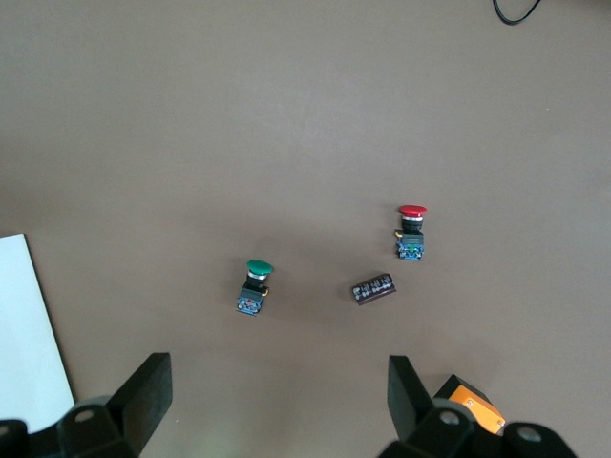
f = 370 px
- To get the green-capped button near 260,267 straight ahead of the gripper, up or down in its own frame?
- Down
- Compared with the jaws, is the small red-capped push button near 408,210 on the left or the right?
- Right
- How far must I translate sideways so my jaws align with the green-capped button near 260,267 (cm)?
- Left by 5.6 centimetres
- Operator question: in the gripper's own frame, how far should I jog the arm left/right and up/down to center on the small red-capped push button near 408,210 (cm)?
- Right by 15.9 centimetres, then up by 4.5 centimetres
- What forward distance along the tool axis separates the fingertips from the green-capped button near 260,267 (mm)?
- Around 384 millimetres
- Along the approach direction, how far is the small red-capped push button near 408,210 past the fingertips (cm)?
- Around 37.7 centimetres
